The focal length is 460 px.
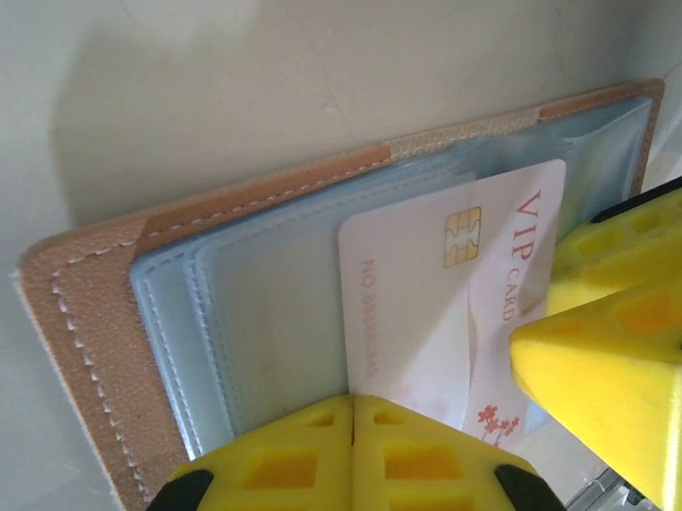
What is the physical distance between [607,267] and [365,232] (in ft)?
0.217

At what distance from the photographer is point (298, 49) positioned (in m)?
0.067

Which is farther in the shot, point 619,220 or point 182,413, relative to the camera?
point 619,220

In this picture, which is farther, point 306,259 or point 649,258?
point 649,258

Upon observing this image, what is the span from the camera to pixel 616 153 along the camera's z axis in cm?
12.2

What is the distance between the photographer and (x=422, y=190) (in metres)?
0.082

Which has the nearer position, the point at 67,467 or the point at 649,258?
the point at 67,467

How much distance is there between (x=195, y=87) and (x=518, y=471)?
6.8 cm

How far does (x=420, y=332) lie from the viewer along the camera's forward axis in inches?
3.72

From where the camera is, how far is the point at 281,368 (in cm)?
8.1

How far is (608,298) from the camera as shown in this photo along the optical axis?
92 millimetres

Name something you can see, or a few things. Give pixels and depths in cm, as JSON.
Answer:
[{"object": "card holder", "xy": [91, 286], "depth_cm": 6.2}, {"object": "white credit card", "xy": [438, 286], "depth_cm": 9.2}]

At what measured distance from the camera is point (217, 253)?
67mm

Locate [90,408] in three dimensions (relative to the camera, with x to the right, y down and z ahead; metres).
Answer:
(-0.038, 0.023, 0.069)

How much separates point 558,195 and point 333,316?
61 millimetres

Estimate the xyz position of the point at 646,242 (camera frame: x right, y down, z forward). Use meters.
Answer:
(0.071, -0.003, 0.104)

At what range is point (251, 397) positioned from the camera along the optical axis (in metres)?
0.080

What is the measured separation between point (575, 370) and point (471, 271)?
0.091 feet
